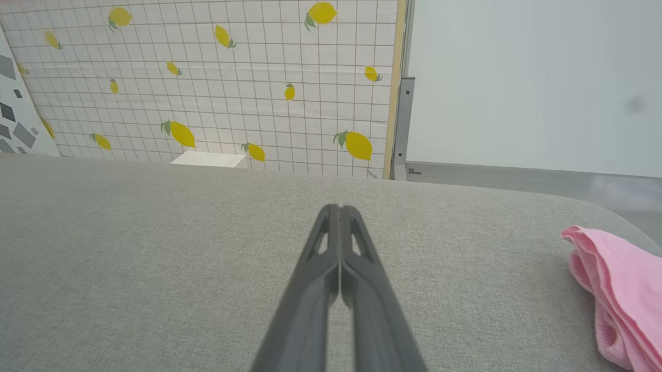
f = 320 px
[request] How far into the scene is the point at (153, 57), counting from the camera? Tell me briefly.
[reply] Depth: 92.3 centimeters.
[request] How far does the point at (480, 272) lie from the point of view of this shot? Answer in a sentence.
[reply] It's about 29.3 centimeters away.
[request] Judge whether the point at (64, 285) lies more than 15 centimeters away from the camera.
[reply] Yep
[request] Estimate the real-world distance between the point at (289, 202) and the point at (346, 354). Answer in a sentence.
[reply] It's about 20.8 centimeters.
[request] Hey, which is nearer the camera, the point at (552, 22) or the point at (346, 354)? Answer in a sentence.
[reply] It looks like the point at (346, 354) is nearer.
